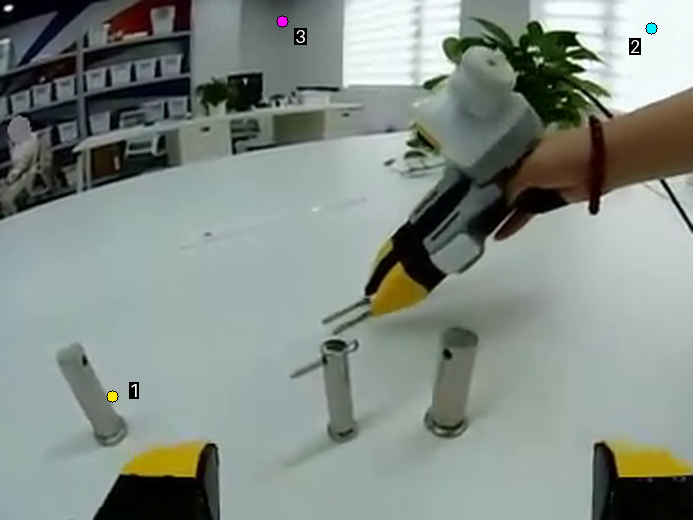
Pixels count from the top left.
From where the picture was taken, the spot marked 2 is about five feet away.
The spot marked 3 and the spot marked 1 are nineteen feet apart.
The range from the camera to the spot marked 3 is sixteen feet.
